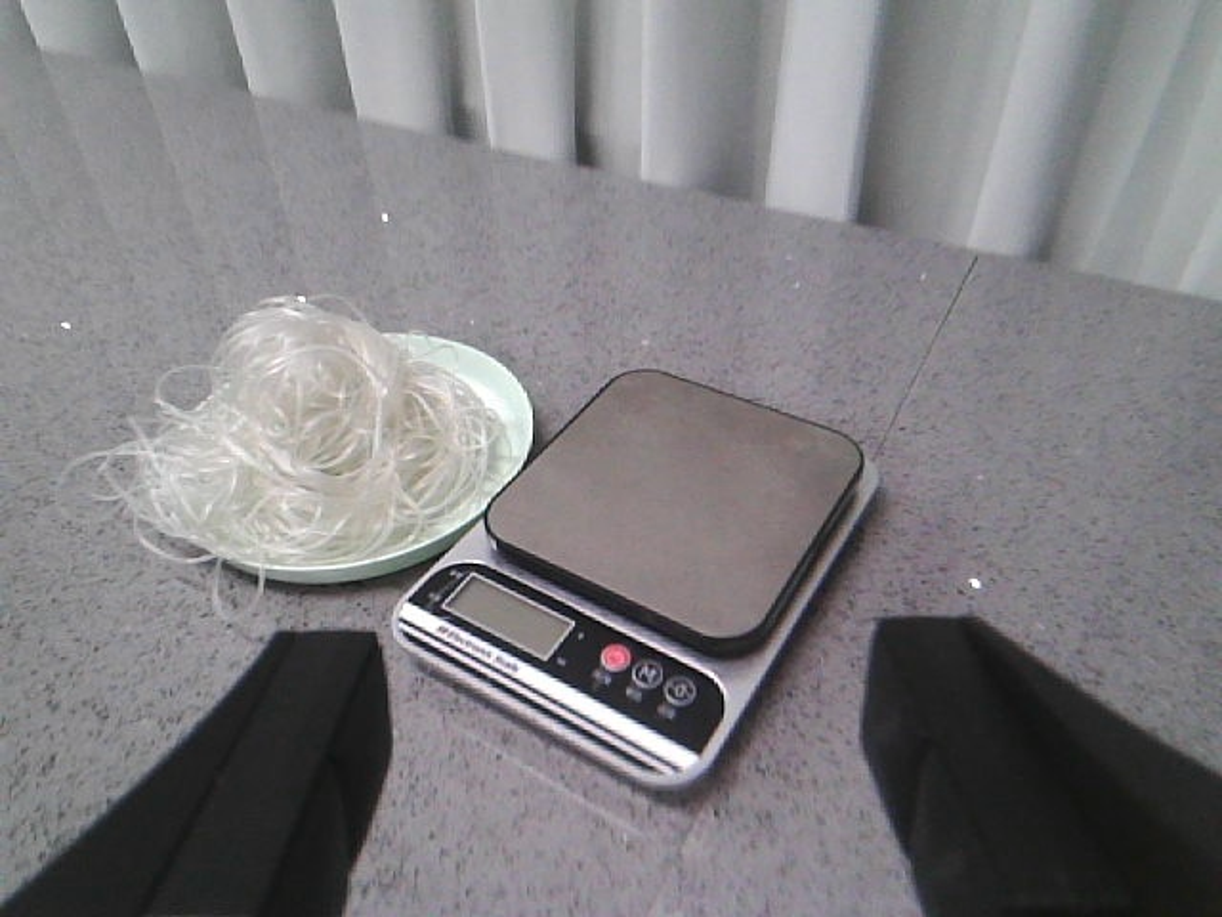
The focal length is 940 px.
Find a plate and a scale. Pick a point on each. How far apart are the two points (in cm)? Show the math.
Plate: pixel (489, 381), depth ~ 52.5 cm
Scale: pixel (621, 602), depth ~ 38.5 cm
Offset across the image ~ 12.2 cm
Depth offset = 52.5 - 38.5 = 14.0 cm
Distance = sqrt(offset across the image**2 + depth offset**2) = sqrt(12.2**2 + 14.0**2) = 18.6 cm
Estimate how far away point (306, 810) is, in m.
0.080
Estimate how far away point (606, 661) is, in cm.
37.4
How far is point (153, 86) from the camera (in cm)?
90.8
